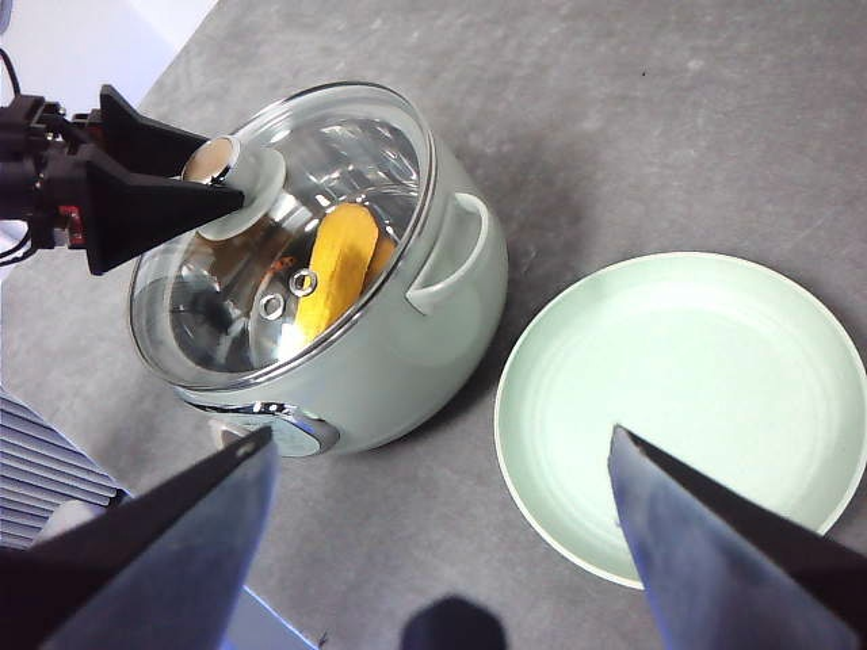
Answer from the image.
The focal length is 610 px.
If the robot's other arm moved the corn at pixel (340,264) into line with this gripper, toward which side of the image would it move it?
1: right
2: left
1
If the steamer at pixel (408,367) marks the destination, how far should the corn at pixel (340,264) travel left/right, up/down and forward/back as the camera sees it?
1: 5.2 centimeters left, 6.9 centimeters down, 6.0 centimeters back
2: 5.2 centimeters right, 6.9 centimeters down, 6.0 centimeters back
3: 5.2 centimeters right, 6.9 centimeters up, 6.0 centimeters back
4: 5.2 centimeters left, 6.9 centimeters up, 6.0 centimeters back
2
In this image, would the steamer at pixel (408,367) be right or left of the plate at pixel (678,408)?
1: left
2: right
1
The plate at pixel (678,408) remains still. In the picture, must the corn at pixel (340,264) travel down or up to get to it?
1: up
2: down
2
